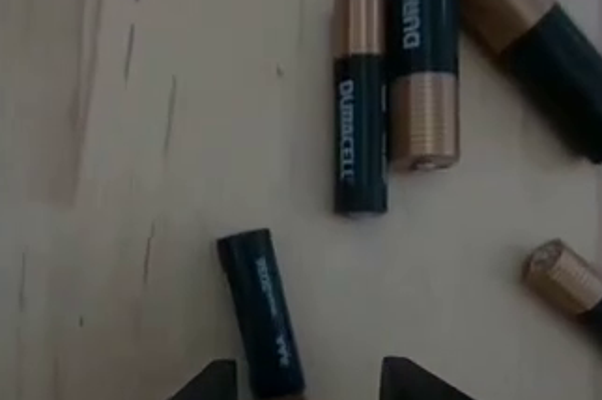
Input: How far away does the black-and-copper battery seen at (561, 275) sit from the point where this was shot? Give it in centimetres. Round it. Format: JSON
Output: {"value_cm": 12}
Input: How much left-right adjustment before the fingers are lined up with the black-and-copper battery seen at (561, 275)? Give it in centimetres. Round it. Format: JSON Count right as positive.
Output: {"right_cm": 5}
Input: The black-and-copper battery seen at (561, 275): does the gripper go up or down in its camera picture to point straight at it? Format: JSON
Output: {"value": "up"}
